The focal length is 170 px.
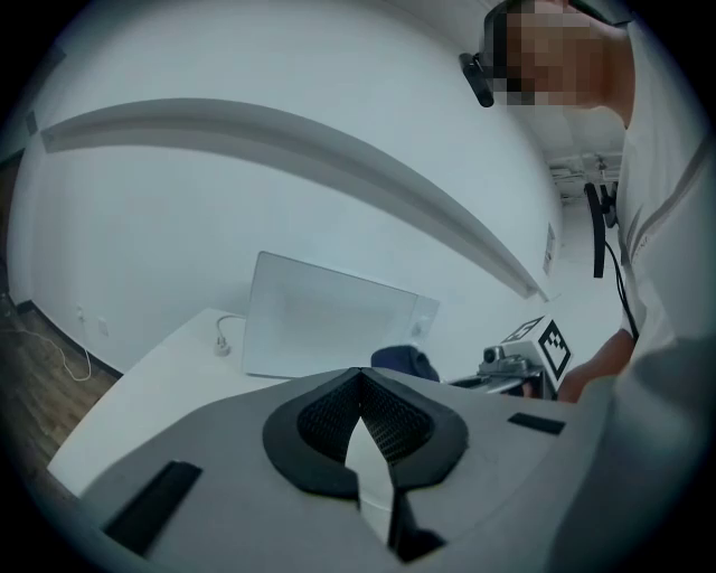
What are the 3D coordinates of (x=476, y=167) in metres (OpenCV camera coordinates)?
(0.642, -0.653, 0.705)

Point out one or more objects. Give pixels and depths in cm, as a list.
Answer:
- cloth (405, 359): 14.7 cm

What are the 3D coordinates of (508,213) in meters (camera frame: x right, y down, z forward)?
(1.006, -0.491, 0.866)

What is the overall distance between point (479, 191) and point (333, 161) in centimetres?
77.3

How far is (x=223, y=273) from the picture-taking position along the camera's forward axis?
22.50 inches

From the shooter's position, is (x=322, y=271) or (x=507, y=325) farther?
(x=507, y=325)

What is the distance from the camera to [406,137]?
552mm

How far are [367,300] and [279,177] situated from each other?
24.59 inches

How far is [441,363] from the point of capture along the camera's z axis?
43.49 inches

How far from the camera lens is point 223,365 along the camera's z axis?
0.288 meters

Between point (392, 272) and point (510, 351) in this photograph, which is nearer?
point (510, 351)

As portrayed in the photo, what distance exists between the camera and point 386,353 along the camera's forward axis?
0.154 m

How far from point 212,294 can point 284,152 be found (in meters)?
0.665

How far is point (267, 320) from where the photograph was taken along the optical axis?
277 mm

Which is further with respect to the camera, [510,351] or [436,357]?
[436,357]

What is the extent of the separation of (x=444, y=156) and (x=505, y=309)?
1481 mm

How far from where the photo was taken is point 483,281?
3.641 ft

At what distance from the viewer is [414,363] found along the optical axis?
5.69 inches
